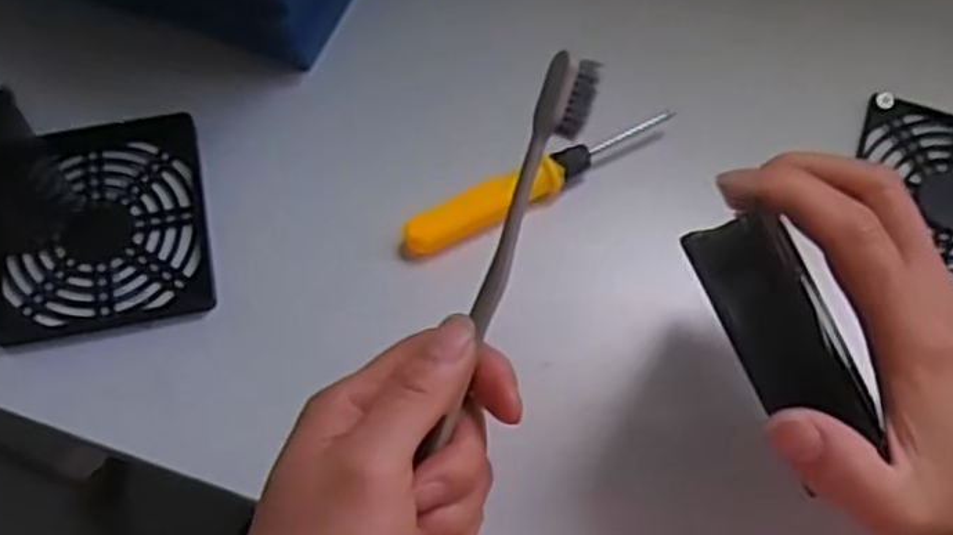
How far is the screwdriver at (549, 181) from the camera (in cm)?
40.6
